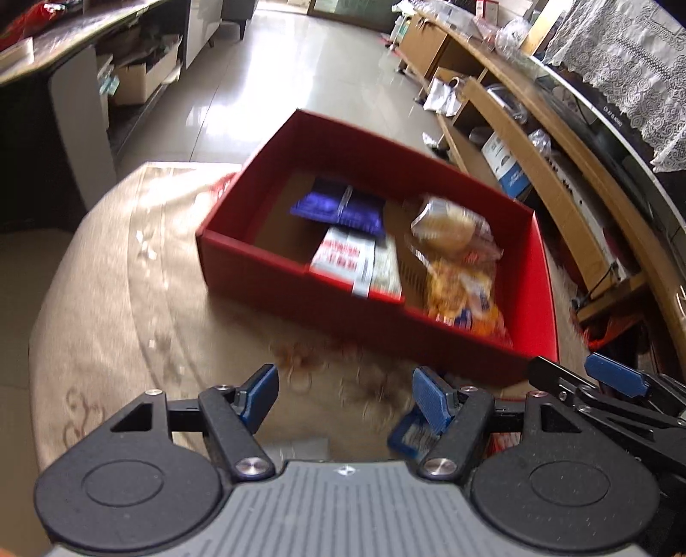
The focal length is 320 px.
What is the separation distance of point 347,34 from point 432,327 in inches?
86.60

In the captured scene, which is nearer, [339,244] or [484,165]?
[339,244]

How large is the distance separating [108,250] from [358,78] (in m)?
1.32

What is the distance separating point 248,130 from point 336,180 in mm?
611

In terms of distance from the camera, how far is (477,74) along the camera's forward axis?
971 millimetres

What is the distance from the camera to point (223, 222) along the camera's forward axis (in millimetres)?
202

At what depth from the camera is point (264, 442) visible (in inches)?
7.65

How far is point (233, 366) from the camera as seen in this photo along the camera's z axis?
212 mm

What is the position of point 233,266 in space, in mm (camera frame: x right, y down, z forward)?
(-71, -20, 191)

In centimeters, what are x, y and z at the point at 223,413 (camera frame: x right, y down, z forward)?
(-3.5, 3.3, 8.2)

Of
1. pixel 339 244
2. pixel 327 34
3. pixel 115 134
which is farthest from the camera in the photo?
pixel 327 34

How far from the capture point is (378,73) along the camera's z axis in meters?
1.25

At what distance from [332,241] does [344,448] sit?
14.7cm

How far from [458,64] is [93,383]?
4.603ft

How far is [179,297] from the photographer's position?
8.70 inches

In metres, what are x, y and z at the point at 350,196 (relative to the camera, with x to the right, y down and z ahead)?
(0.004, -0.095, 0.285)

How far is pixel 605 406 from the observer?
3.72 inches

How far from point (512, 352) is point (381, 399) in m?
0.10

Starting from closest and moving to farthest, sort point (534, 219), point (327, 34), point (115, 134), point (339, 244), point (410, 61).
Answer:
point (339, 244)
point (534, 219)
point (115, 134)
point (410, 61)
point (327, 34)

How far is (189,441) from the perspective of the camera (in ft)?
0.59

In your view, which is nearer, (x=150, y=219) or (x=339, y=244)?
(x=339, y=244)

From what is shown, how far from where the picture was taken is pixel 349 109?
960mm

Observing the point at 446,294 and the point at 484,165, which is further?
the point at 484,165
